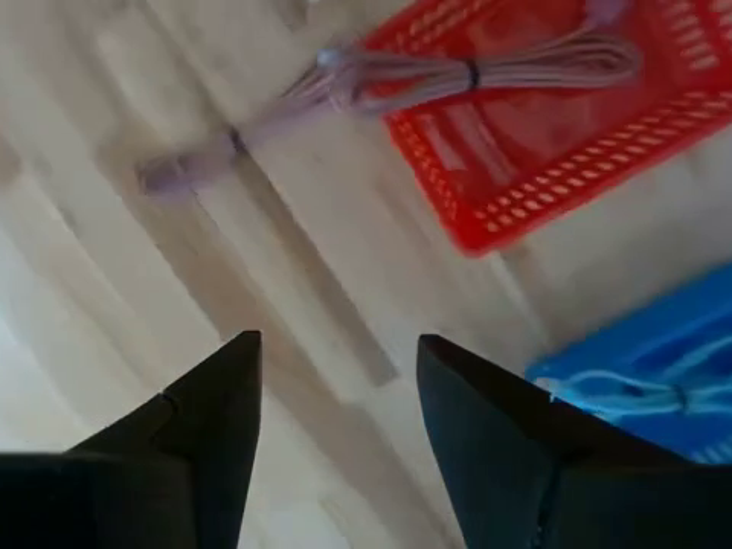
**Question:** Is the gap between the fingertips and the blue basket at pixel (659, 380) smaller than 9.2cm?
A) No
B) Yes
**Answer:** A

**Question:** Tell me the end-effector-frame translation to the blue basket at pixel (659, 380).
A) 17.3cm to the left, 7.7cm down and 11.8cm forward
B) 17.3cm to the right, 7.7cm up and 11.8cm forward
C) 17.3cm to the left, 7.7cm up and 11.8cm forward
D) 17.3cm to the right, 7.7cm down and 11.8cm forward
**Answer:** D

